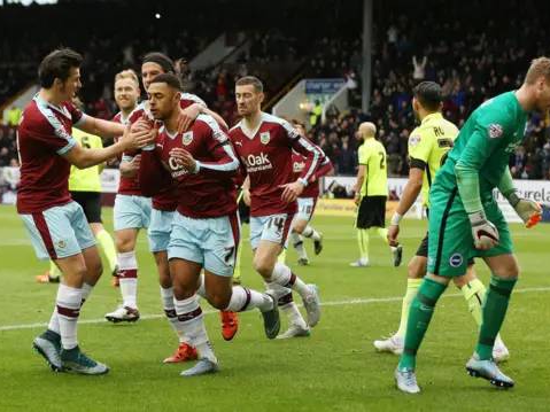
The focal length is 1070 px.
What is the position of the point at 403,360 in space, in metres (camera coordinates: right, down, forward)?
(0.83, 1.00, 6.88)

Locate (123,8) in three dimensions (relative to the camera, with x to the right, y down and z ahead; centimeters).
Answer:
(-801, -1044, 5657)

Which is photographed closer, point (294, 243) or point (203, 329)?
point (203, 329)

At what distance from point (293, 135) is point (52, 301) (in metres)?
4.02

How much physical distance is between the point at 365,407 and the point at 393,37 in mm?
38503

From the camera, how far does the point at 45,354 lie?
7724 mm

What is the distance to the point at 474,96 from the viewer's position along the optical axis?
37.4 metres

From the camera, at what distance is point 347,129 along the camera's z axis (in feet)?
128

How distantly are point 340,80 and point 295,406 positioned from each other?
3822cm

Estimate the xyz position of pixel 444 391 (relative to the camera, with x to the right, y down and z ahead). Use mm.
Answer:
(1098, 1202, 6889)

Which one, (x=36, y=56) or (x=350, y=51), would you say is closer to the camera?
(x=350, y=51)

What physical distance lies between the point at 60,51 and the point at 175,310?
211 cm

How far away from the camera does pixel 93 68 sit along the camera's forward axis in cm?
5308

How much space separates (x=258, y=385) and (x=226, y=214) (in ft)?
4.56

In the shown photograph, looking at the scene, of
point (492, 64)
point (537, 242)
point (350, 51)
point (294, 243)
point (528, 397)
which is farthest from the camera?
point (350, 51)

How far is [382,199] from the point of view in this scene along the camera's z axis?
1809 centimetres

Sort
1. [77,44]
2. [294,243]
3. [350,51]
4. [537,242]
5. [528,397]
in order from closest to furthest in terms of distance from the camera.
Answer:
1. [528,397]
2. [294,243]
3. [537,242]
4. [350,51]
5. [77,44]

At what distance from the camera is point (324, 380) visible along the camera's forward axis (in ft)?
23.7

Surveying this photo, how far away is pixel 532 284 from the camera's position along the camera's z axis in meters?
14.3

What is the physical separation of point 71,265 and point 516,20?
119 feet

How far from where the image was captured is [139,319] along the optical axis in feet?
34.6

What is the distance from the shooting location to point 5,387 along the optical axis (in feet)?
22.9

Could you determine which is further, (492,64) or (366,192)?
(492,64)
